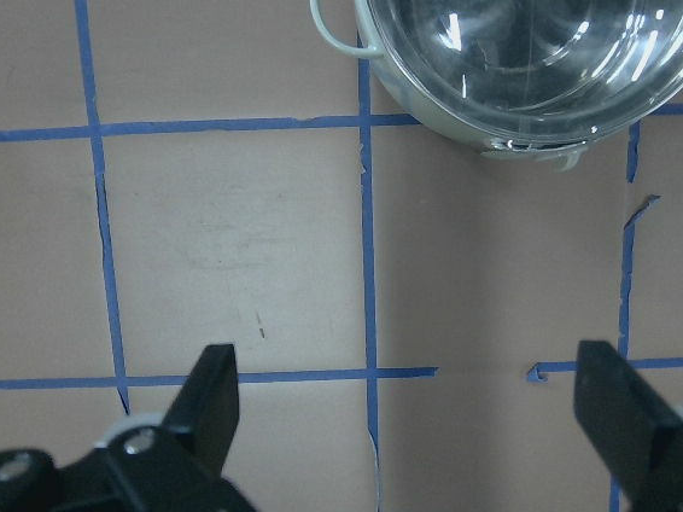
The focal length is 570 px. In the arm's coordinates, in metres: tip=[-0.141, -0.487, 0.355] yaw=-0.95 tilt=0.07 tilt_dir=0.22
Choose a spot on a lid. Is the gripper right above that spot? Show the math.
Lid: pixel (541, 68)
Spot straight below the gripper: (375, 209)
Error right in the image ≈ 0.130 m
Error up in the image ≈ 0.115 m
Image right, in the arm's axes = (cos(yaw), sin(yaw)) = (cos(-0.95), sin(-0.95)) = (0.582, -0.813)
Image up, in the arm's axes = (-sin(yaw), cos(yaw)) = (0.813, 0.582)
Move = error right × image right + error up × image up = 0.130 × (0.582, -0.813) + 0.115 × (0.813, 0.582) = (0.169, -0.039) m
Goal = tip + move = (-0.141, -0.487) + (0.169, -0.039) = (0.028, -0.526) m
Distance to move = √(0.169² + (-0.039)²) = 0.173 m
Lined up (within 0.02 m)? 0.173 ≥ 0.02, so no
